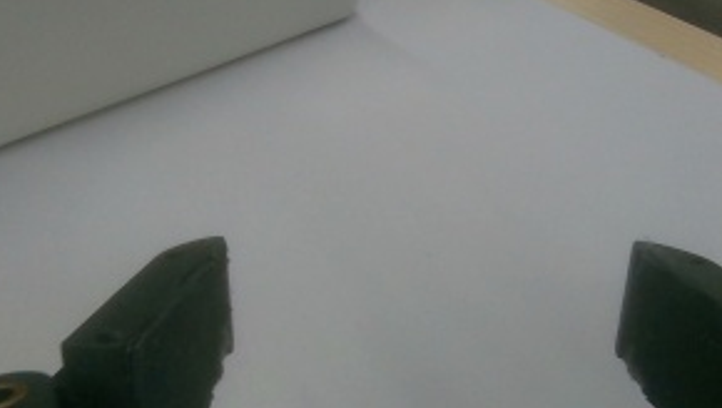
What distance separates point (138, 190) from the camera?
276 millimetres

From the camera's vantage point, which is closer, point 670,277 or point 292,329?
point 670,277

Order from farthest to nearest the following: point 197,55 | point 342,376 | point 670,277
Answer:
point 197,55 → point 342,376 → point 670,277

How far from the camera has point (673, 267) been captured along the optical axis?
83 mm

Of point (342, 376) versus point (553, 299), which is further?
point (553, 299)

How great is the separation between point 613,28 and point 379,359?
1.107 feet

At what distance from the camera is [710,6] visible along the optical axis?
1831 millimetres

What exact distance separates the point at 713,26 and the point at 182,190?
2007mm

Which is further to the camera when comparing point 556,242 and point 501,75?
point 501,75

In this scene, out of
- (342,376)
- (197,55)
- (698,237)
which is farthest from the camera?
(197,55)

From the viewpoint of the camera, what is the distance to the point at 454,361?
0.690ft

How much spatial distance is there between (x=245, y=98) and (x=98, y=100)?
8.0cm

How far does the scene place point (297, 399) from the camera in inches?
7.93

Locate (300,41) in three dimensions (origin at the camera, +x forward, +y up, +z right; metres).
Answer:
(0.367, 0.108, -0.040)

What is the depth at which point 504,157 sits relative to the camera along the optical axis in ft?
0.949

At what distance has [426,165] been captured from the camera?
286 mm

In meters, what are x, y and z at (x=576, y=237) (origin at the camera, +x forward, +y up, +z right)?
(0.252, -0.016, 0.102)

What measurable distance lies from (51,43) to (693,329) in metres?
0.301

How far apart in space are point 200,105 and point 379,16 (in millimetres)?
147

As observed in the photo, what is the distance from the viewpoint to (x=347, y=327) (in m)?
0.222

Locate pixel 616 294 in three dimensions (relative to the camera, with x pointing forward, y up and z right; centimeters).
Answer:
(23.0, -4.0, 11.1)

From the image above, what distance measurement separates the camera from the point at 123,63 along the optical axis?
1.000 feet

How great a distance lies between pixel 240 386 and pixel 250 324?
27 millimetres
